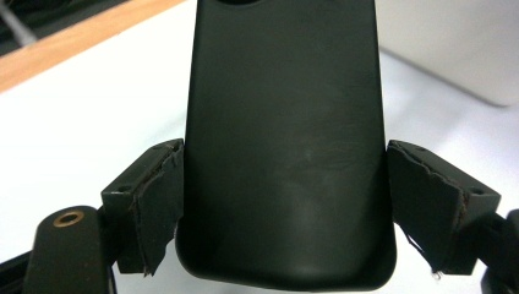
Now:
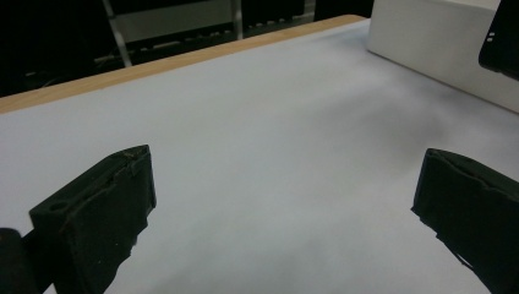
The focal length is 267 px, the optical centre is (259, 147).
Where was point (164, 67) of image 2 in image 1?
[21, 69]
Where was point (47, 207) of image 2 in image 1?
on the gripper
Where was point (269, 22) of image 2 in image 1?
out of view
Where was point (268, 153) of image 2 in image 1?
hidden
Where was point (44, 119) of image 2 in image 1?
out of view
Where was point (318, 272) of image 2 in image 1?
out of view
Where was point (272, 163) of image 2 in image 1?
hidden
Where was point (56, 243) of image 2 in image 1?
on the gripper
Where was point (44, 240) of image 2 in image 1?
on the gripper
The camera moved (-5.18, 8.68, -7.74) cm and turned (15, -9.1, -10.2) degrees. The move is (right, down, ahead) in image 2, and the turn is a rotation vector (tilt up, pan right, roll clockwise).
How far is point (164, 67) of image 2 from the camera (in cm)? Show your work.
Match in image 1: (21, 69)
Lens distortion: small
With the camera's turn undone = (21, 69) rotated by (-15, 9.1, 10.2) degrees = (106, 114)
Parallax in x = 106 - 164 = -58 px
Pixels from centre = 106 - 259 = -153 px
Depth = (focal length * move right - pixels from centre * move ahead) / parallax = (267 * (-5.18) - (-153) * (-7.74)) / (-58) = (-1383.06 - 1184.22) / (-58) = -2567.28 / (-58) = 44.3 cm
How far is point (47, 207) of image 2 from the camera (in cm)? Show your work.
Match in image 1: it moves with the camera, so can't triangulate
Depth ≈ 5.5 cm
